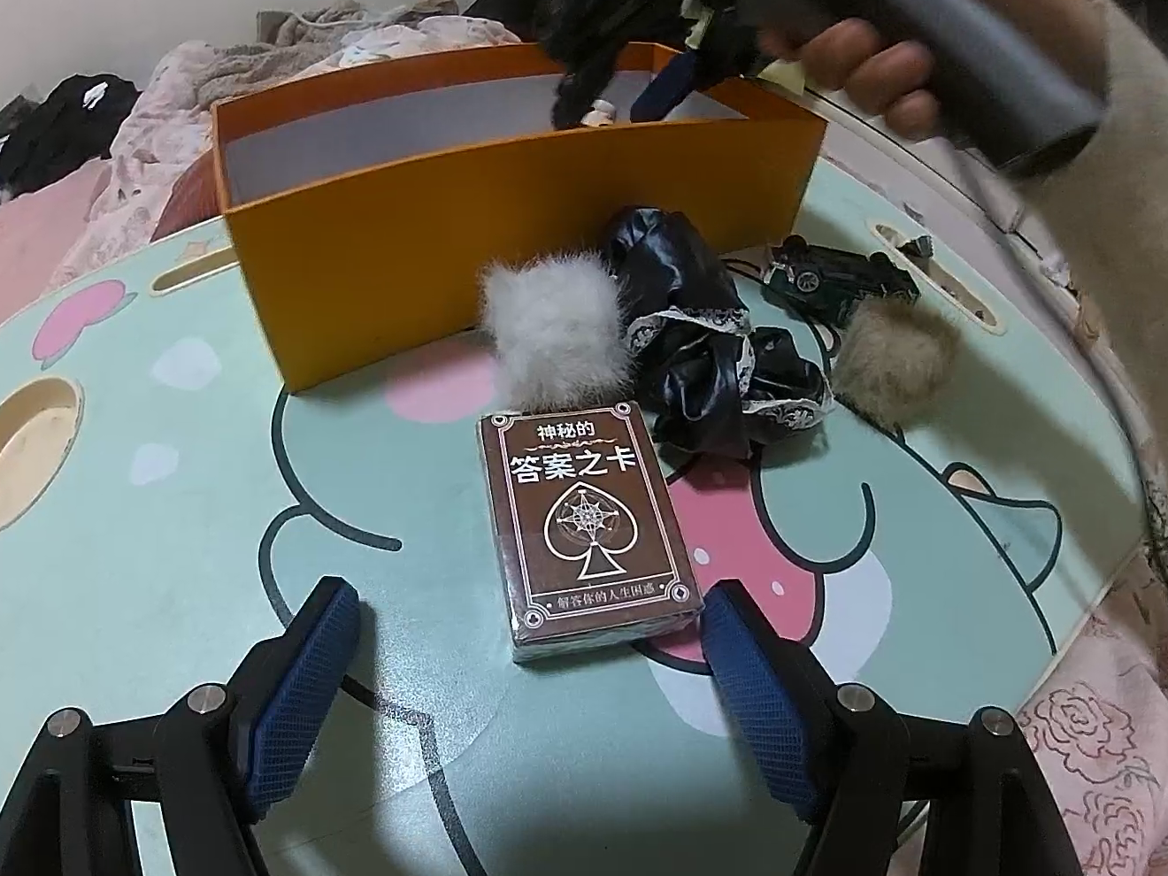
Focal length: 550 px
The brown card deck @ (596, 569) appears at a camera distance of 11.8 cm.
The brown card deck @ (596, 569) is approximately 4.1 cm in width.
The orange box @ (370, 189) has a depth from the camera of 12.9 cm.
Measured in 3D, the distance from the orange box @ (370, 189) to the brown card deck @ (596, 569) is 11.2 cm.
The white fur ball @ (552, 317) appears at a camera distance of 14.0 cm.
